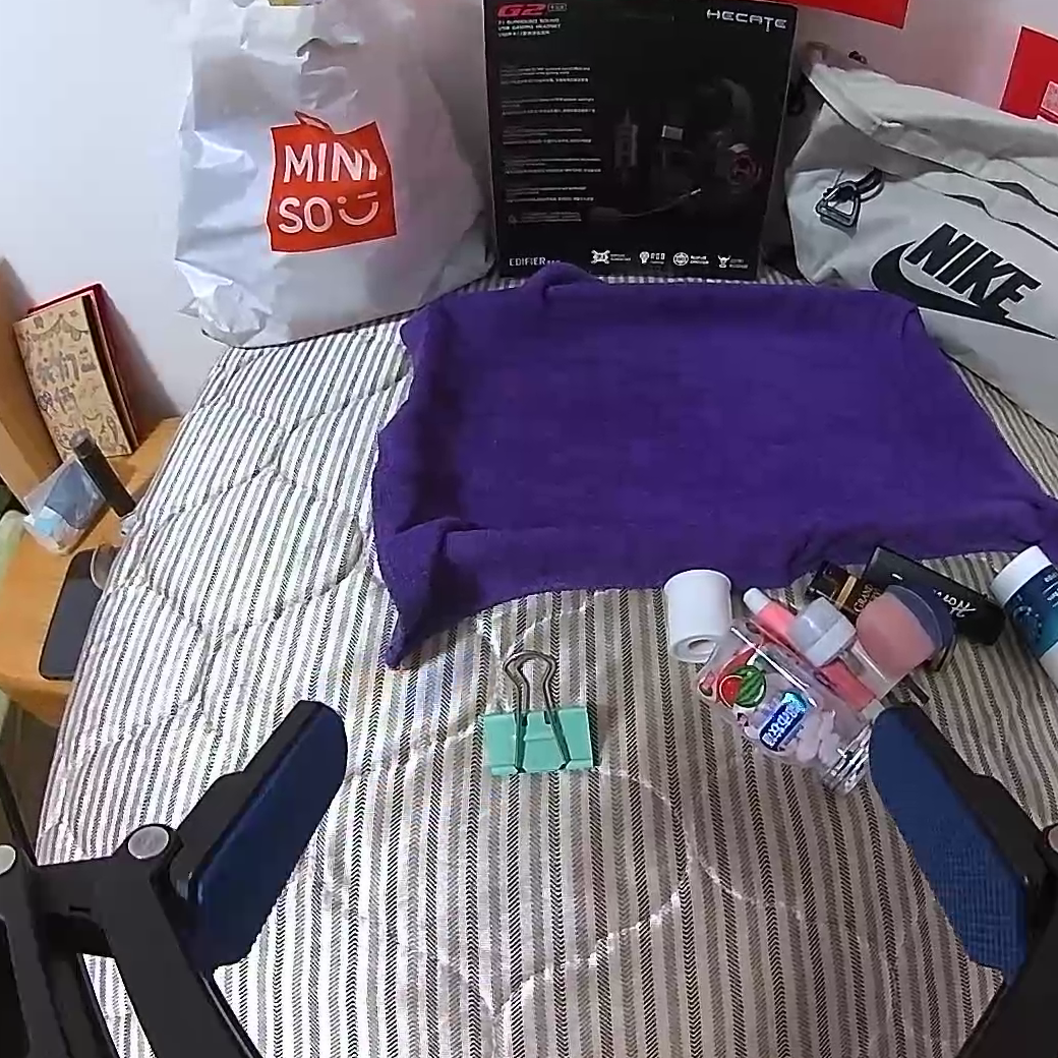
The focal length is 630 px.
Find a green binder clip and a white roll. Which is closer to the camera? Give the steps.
Green binder clip: at (537, 738), depth ≈ 23.5 cm
White roll: at (696, 595), depth ≈ 26.3 cm
Depths: 23.5 < 26.3
Closer: green binder clip
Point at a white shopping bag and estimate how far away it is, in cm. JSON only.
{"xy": [328, 191], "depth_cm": 31.5}
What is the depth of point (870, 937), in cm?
19.0
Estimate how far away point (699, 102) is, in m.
0.358
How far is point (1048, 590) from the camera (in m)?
0.255
